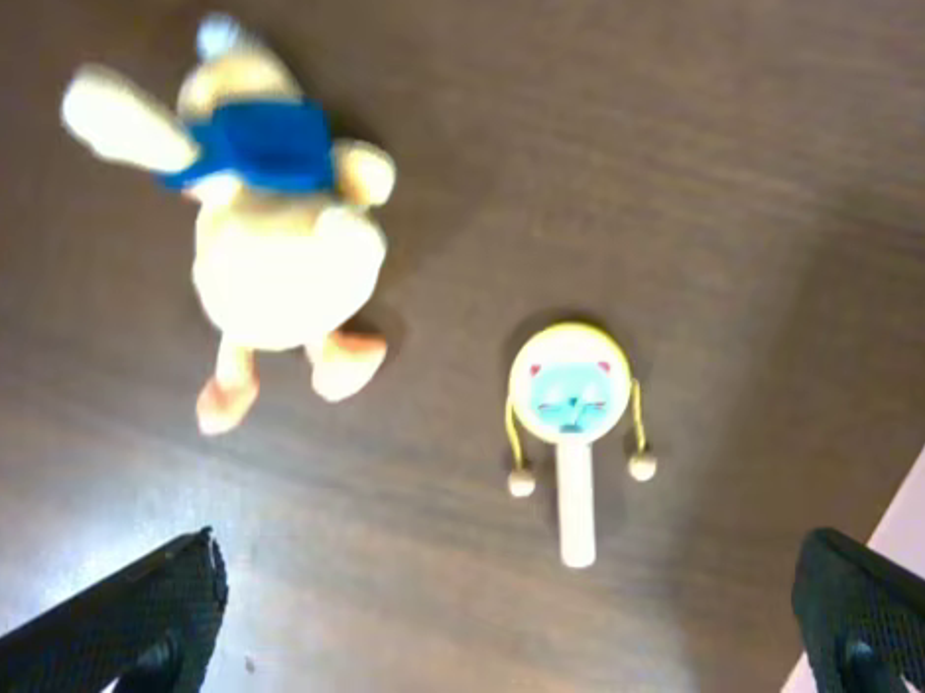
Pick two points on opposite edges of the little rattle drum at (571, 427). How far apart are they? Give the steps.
Real size: about 9.1 cm
Opposite edges: (549, 328), (594, 528)
Apparent size = sqrt((594 - 549)^2 + (528 - 328)^2) = 205 px
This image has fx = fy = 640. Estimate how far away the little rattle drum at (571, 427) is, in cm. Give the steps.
Depth = focal length * real size / apparent size = 640 * 9.1 / 205 = 28.4 cm
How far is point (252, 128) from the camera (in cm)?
23.0
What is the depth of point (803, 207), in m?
0.255
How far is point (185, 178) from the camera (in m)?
0.227
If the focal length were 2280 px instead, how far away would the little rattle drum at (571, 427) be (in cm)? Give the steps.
Depth = focal length * real size / apparent size = 2280 * 9.1 / 205 = 101.2 cm
